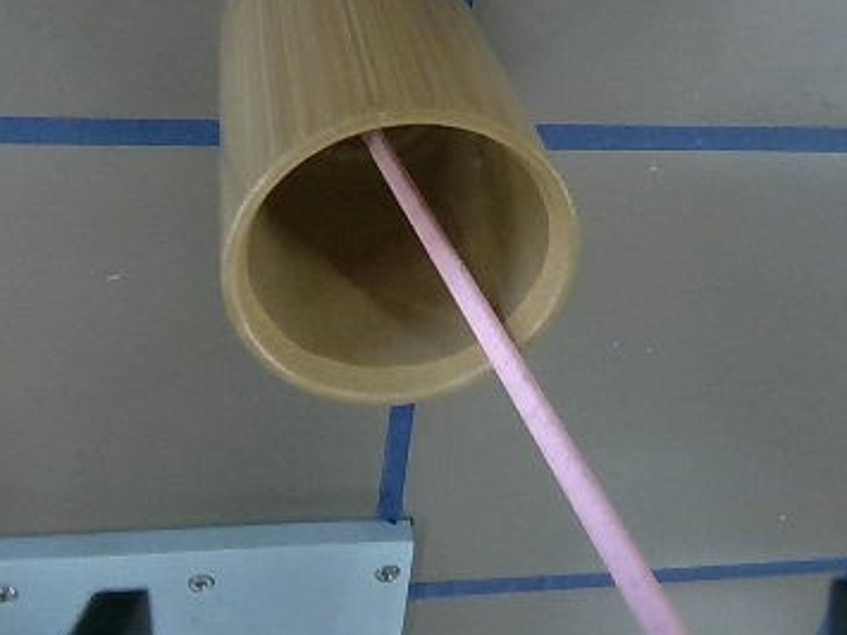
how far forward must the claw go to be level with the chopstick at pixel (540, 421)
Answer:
9 cm
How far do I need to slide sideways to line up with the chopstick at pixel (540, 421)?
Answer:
right by 2 cm
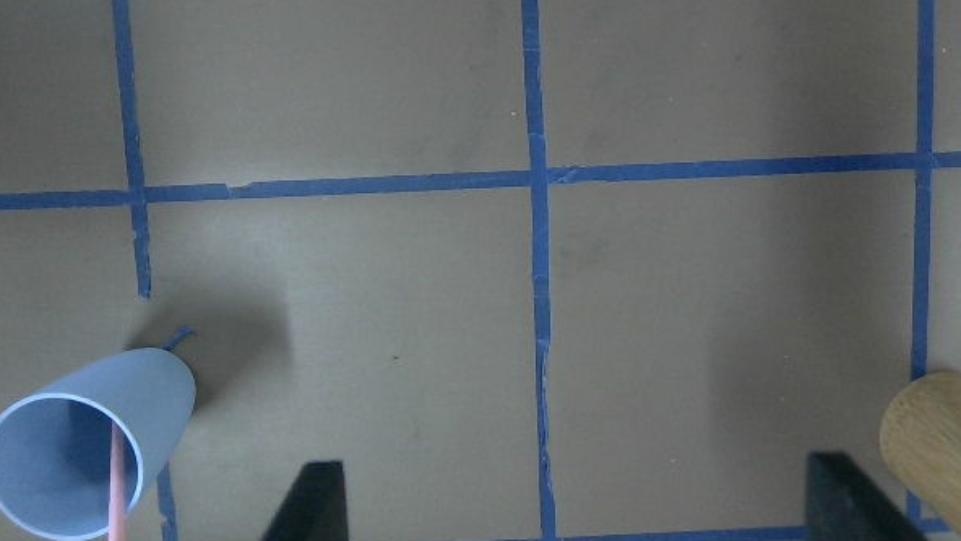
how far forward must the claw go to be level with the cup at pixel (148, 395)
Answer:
24 cm
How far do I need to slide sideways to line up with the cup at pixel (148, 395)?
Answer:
left by 21 cm
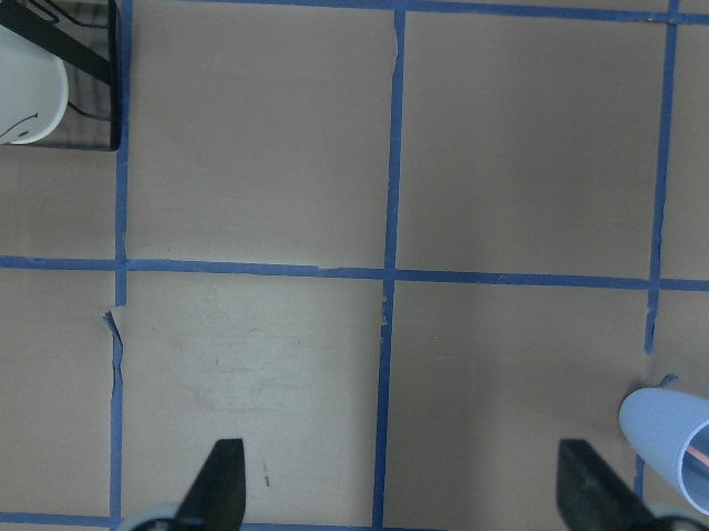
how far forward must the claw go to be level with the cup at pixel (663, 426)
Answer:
23 cm
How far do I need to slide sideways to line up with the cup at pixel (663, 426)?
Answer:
right by 22 cm
